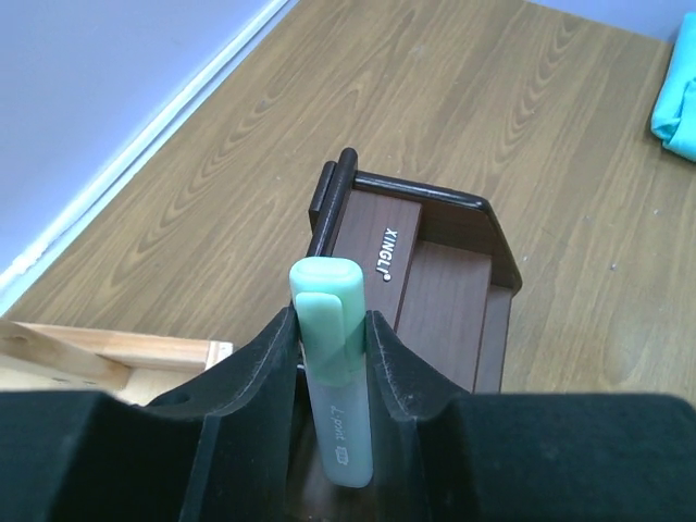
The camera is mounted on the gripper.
**Which way must you shift to be aligned with the small dark brown wooden organiser located at (450, 285): left or right? Answer in a sentence.**
Relative to the gripper, the small dark brown wooden organiser located at (450, 285) is on the right.

**how far do the fingers have to go forward to get to the small dark brown wooden organiser located at (450, 285)
Answer in a sentence.**
Along the tool axis, the small dark brown wooden organiser located at (450, 285) sits beyond the tool tip by 70 mm.

